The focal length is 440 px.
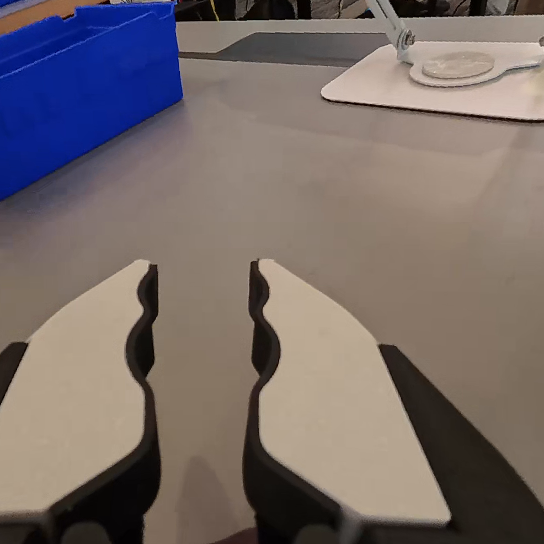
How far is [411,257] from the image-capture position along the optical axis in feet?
0.946

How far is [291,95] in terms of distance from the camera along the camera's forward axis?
518 mm

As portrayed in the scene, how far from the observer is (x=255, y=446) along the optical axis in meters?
0.071

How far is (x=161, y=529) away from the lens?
0.173 m

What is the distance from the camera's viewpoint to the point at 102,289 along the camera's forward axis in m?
0.105

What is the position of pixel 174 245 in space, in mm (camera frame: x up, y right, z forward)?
(19, -76, 325)

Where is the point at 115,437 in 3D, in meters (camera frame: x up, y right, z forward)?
(-0.027, -0.026, 0.068)

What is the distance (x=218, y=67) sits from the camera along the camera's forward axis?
2.101 feet

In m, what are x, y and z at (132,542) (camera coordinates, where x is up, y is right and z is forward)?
(-0.111, -0.058, 0.168)

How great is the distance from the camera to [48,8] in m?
0.739

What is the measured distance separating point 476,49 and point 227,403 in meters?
0.479

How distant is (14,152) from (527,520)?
18.46 inches

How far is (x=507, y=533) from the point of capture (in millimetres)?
64

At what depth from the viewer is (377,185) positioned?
0.355 metres

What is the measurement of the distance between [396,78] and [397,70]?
2.2cm
